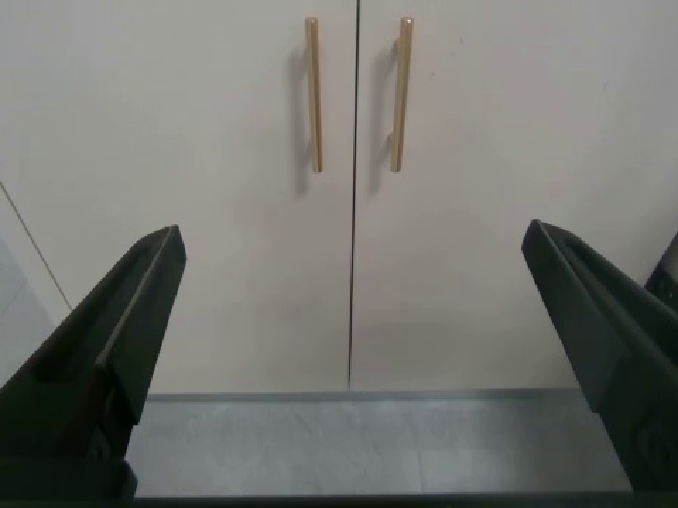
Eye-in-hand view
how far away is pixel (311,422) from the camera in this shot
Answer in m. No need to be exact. Approximately 0.87 m.
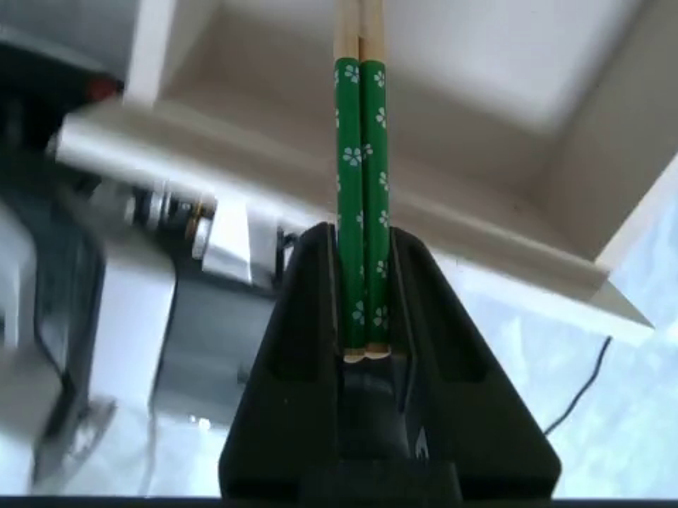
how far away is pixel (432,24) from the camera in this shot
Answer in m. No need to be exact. Approximately 0.40 m.
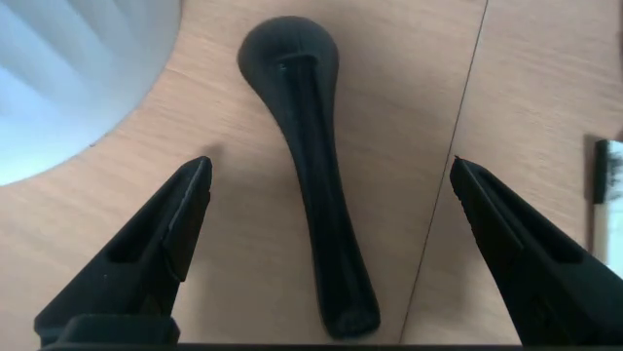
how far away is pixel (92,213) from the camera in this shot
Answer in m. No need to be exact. Approximately 0.13 m.
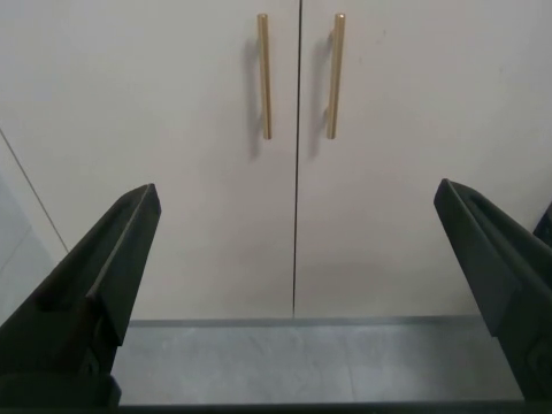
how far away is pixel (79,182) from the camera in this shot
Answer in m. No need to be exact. Approximately 0.55 m.
